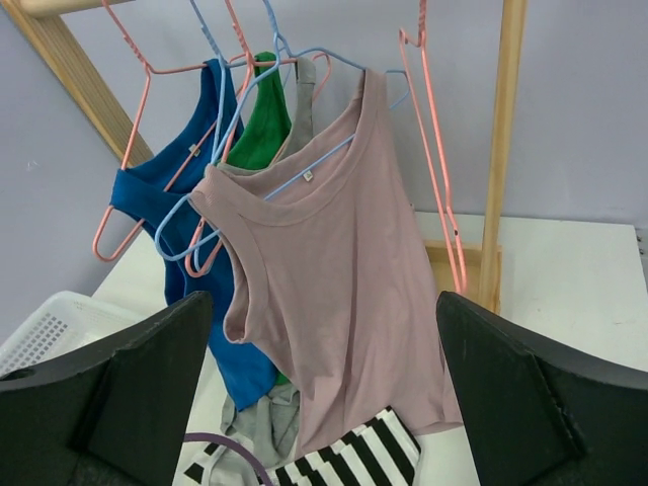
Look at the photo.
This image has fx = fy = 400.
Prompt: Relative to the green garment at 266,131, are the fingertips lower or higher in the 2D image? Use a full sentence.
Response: In the 2D image, the fingertips appear lower than the green garment at 266,131.

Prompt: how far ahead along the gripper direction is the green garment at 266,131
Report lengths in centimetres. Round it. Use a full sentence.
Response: In the pointing direction, the distance still to close between the jaws and the green garment at 266,131 is 35 cm.

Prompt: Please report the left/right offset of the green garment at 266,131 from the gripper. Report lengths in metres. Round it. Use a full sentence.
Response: The lateral shift required before the jaws line up with the green garment at 266,131 is 0.07 m left.

